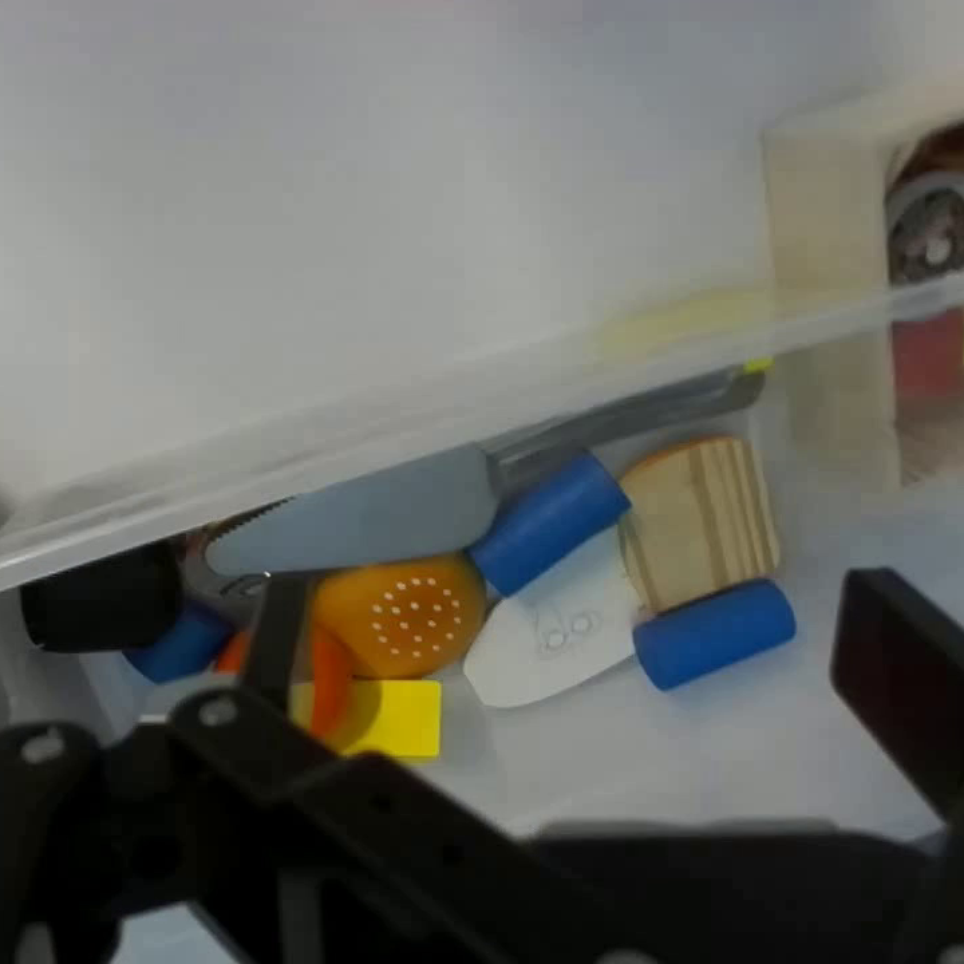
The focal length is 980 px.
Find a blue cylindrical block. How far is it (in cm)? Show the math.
Position in the image: (726, 627)
Edges: (640, 661), (787, 603)
Size in the image = √((787 - 640)² + (661 - 603)²) = 158 px
True size ≈ 6.7 cm
Depth = focal length · true size / size in the image = 980 · 6.7 / 158 = 41.6 cm
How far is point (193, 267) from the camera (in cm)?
33.8
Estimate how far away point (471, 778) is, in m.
0.45
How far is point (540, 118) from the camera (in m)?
0.34
